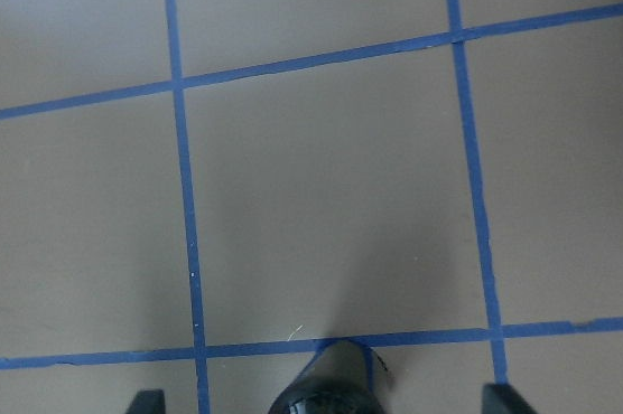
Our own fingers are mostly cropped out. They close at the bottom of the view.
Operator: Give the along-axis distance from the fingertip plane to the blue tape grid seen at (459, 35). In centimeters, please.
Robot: 28.2
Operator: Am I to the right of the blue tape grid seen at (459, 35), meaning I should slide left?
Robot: no
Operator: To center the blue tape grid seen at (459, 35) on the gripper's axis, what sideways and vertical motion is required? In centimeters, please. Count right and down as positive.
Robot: (13.4, -17.5)
